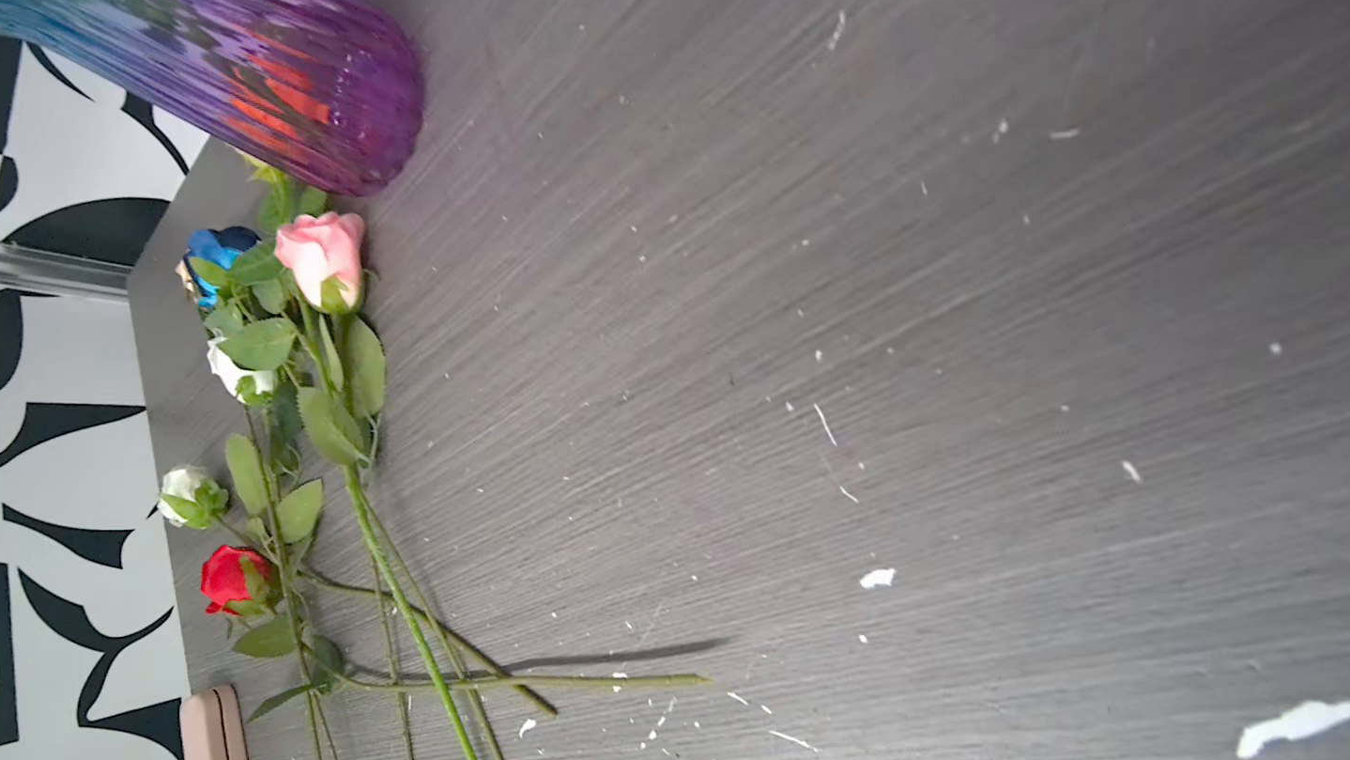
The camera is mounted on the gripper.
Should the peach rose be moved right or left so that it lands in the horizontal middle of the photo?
right

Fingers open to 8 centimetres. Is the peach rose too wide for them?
no

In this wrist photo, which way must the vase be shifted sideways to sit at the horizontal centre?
right

